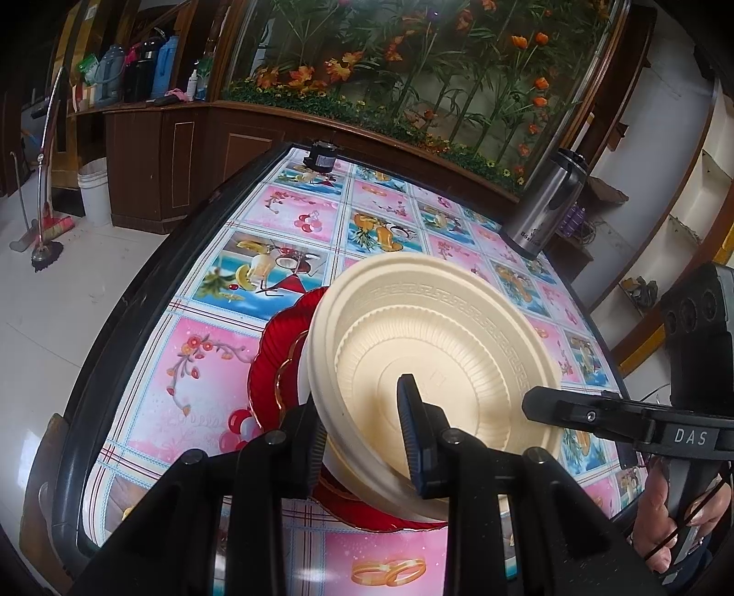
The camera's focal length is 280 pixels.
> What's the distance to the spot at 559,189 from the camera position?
Approx. 19.2in
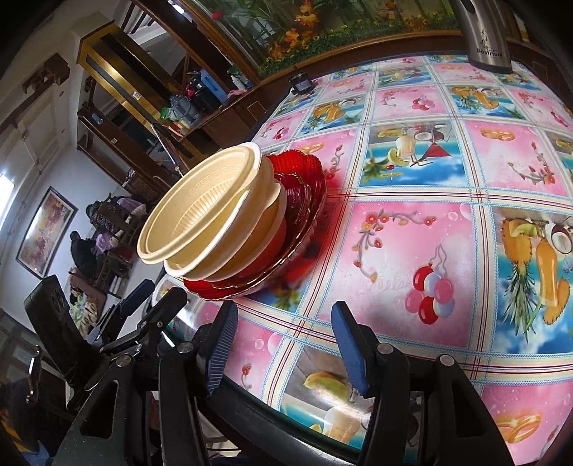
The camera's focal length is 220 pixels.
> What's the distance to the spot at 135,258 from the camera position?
Approx. 118.6in
